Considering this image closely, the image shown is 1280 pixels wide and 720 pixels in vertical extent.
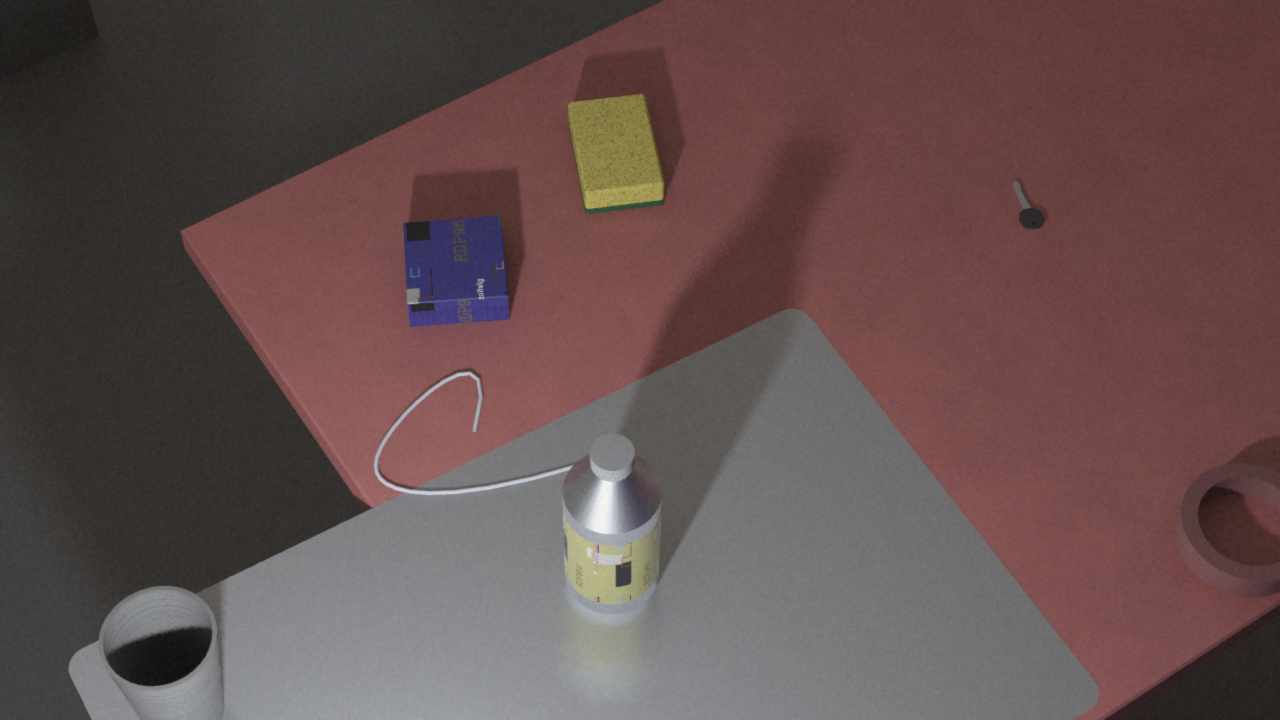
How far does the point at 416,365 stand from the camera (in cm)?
172.9

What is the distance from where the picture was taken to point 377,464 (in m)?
1.673

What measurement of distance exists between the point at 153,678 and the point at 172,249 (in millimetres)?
1446

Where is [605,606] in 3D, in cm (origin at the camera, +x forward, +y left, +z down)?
(159.7, 2.5, 17.7)

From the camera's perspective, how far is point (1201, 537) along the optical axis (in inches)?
63.81

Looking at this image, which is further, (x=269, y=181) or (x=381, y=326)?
(x=269, y=181)

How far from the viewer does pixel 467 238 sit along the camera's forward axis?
1761 mm

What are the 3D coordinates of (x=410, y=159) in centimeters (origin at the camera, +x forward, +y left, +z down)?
(184.8, 19.1, -16.7)

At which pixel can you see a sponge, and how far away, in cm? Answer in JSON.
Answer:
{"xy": [615, 154], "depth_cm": 181.7}

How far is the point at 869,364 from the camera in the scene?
1735 mm

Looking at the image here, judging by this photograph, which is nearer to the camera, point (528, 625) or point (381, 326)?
point (528, 625)

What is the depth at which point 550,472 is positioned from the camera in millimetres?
1670

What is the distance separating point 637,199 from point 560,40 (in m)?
1.372

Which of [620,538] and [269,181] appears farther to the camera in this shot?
[269,181]

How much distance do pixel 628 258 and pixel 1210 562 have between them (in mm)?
515

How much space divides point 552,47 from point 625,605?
165.8 centimetres

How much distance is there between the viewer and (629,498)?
150.5cm

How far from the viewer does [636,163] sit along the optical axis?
181.2cm
